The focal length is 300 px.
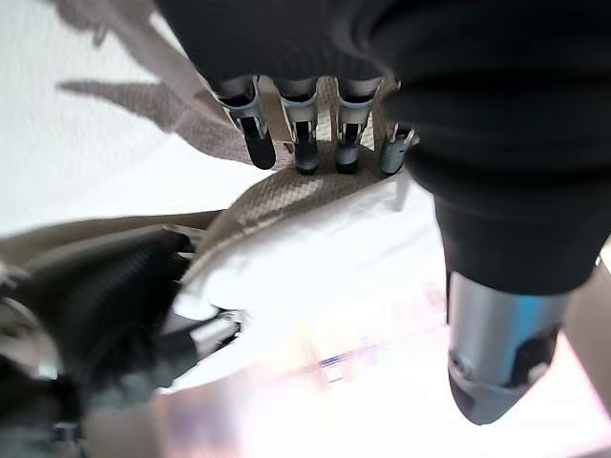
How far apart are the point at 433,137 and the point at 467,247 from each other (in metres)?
0.029

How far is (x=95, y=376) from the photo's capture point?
0.563 ft

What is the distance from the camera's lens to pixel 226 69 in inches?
3.59

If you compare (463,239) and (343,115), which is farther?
(343,115)

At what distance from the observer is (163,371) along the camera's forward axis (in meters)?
0.189

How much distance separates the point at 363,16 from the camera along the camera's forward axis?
0.198ft

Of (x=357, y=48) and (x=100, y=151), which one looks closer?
(x=357, y=48)

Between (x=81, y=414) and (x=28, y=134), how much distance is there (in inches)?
9.76

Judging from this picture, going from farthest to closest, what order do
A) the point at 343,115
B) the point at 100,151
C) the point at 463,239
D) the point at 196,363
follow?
the point at 100,151 → the point at 196,363 → the point at 343,115 → the point at 463,239

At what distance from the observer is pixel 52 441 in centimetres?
15.7

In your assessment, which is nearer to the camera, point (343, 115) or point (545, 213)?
point (545, 213)

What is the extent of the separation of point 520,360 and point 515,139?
6.7 cm

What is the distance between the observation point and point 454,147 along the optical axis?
63 millimetres

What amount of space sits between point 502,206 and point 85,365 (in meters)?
0.213

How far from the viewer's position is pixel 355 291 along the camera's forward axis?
200 millimetres

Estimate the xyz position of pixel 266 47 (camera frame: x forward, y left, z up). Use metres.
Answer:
(0.078, 0.012, 0.052)

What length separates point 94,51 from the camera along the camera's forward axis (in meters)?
0.225

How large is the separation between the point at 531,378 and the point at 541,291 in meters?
0.037

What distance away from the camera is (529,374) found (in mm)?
91

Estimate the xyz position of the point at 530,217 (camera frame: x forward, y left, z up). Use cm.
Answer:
(6.3, -4.5, 0.6)

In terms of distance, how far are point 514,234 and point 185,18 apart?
92mm

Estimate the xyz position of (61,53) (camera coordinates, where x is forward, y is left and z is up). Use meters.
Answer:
(0.220, 0.189, 0.144)

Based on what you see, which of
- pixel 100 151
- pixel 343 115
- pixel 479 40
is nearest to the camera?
pixel 479 40
